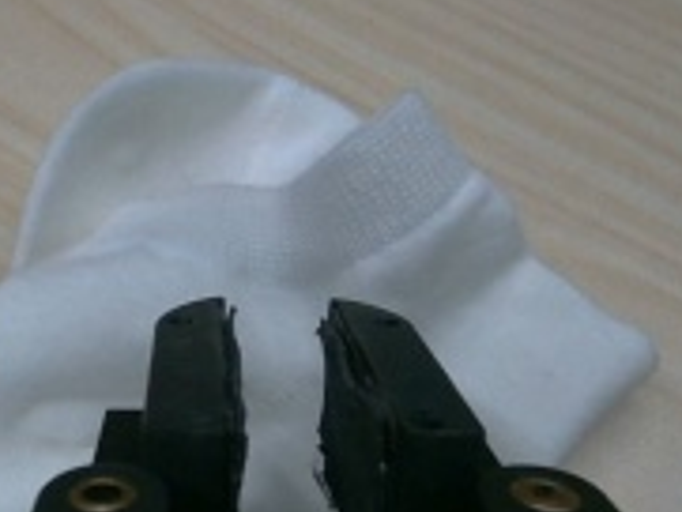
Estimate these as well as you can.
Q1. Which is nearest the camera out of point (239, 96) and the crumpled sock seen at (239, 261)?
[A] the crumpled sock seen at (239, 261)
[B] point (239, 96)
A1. [A]

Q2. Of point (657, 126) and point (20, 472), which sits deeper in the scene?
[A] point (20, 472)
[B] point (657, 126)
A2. [B]

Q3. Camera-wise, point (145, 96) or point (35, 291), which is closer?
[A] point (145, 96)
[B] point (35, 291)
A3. [B]

